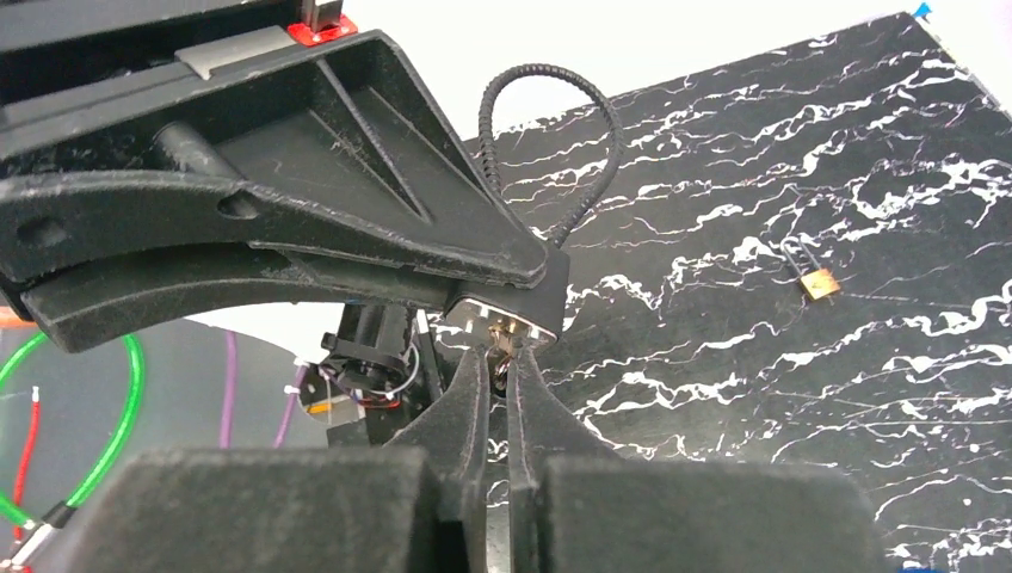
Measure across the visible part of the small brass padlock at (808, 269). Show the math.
Physical size ~ 7.4 cm
Opposite edges: (785, 238), (827, 295)
Size in pixels = sqrt((827 - 785)**2 + (295 - 238)**2) = 71 px
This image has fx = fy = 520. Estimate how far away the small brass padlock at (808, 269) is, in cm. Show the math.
Distance = focal length * physical size / size in pixels = 520 * 7.4 / 71 = 54.2 cm
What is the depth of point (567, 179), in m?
0.62
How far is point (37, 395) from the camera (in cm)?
57.1
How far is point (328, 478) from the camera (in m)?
0.03
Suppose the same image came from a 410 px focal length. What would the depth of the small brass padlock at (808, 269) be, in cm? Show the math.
Distance = focal length * physical size / size in pixels = 410 * 7.4 / 71 = 42.7 cm
